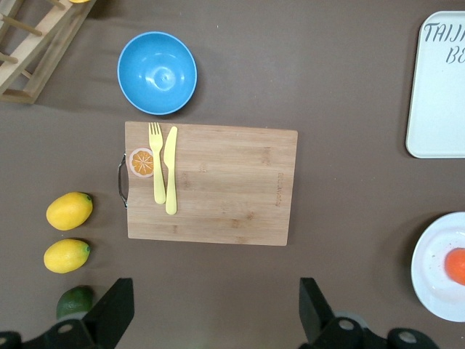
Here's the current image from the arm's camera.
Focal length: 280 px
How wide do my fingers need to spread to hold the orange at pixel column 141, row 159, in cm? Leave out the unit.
4.7
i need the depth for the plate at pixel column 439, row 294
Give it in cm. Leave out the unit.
62.2
